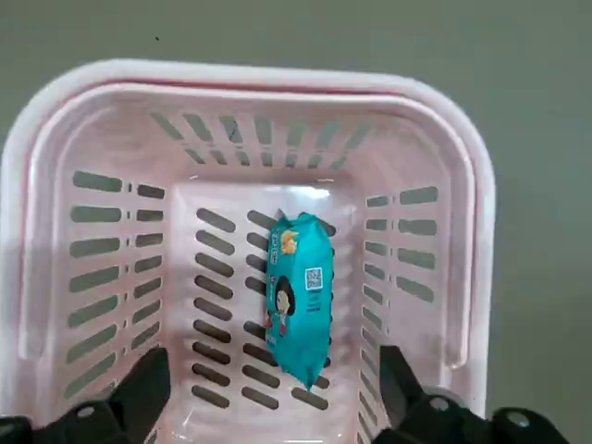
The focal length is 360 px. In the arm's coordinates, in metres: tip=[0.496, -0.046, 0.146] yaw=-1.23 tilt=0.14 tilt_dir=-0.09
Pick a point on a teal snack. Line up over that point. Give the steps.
Teal snack: at (298, 296)
Spot straight below the gripper: (278, 300)
Offset right in the picture ≈ 0.014 m
Offset up in the picture ≈ 0.006 m
Picture right, in the arm's axes = (cos(yaw), sin(yaw)) = (cos(-1.23), sin(-1.23)) = (0.334, -0.942)
Picture up, in the arm's axes = (-sin(yaw), cos(yaw)) = (0.942, 0.334)
Move = offset right × picture right + offset up × picture up = 0.014 × (0.334, -0.942) + 0.006 × (0.942, 0.334) = (0.010, -0.011) m
New position = tip + move = (0.496, -0.046) + (0.010, -0.011) = (0.506, -0.057) m
Distance to move = √(0.010² + (-0.011)²) = 0.015 m
Lined up before the move (within 0.02 m)? 0.015 < 0.02, so yes
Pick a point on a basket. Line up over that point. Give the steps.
Basket: at (251, 78)
Spot straight below the gripper: (278, 300)
Offset right in the picture ≈ -0.010 m
Offset up in the picture ≈ 0.113 m
Picture right, in the arm's axes = (cos(yaw), sin(yaw)) = (cos(-1.23), sin(-1.23)) = (0.334, -0.942)
Picture up, in the arm's axes = (-sin(yaw), cos(yaw)) = (0.942, 0.334)
Move = offset right × picture right + offset up × picture up = -0.010 × (0.334, -0.942) + 0.113 × (0.942, 0.334) = (0.103, 0.047) m
New position = tip + move = (0.496, -0.046) + (0.103, 0.047) = (0.599, 0.001) m
Distance to move = √(0.103² + 0.047²) = 0.113 m
Lined up before the move (within 0.02 m)? 0.113 ≥ 0.02, so no
